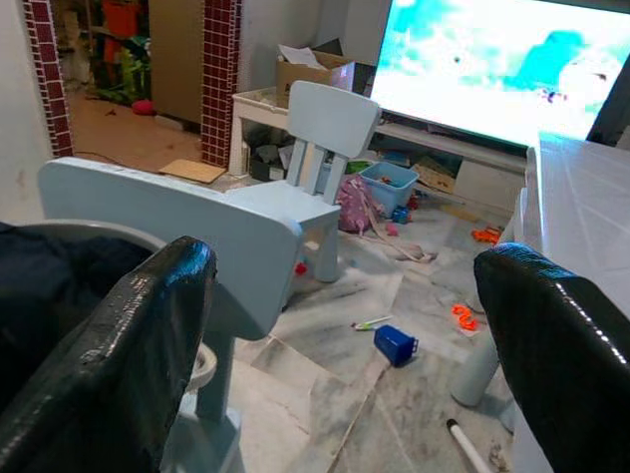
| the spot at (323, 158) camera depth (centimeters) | 141.5 |
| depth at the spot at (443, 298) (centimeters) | 154.4 |
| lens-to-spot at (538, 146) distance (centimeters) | 68.4 |
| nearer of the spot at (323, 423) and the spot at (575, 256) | spot at (575, 256) |
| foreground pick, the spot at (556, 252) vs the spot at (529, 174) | spot at (556, 252) |
